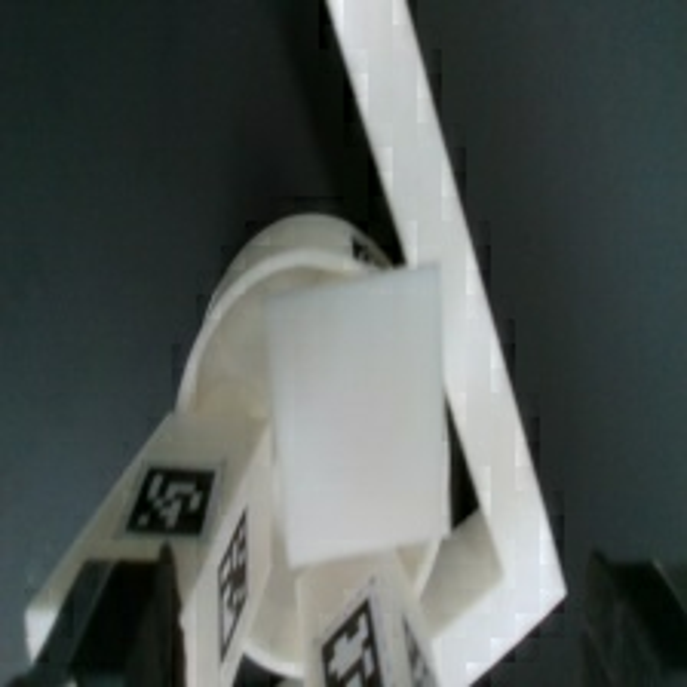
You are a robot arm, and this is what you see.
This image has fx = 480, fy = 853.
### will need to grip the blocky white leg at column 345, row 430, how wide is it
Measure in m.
0.033 m

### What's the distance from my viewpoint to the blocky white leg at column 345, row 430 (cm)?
9.6 cm

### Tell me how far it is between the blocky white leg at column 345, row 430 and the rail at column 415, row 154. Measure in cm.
7.7 cm

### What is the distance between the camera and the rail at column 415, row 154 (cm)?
15.6 cm

